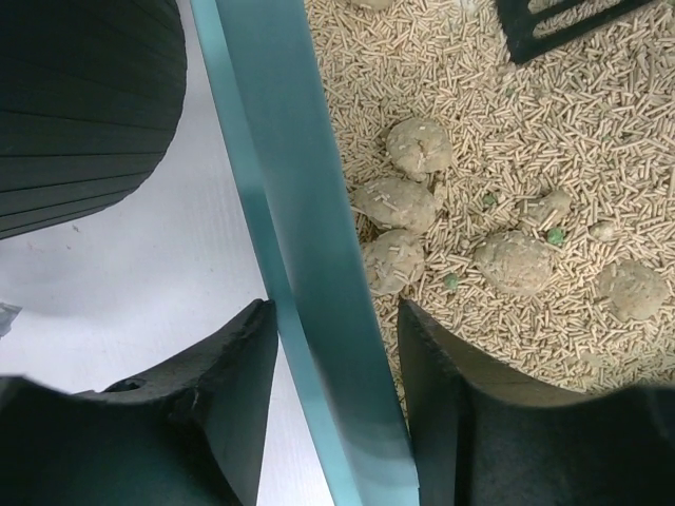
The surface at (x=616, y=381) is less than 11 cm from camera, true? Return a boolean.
false
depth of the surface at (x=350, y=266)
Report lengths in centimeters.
approx. 10 cm
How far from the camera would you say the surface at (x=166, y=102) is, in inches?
approx. 8 in
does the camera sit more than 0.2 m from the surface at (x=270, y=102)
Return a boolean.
false
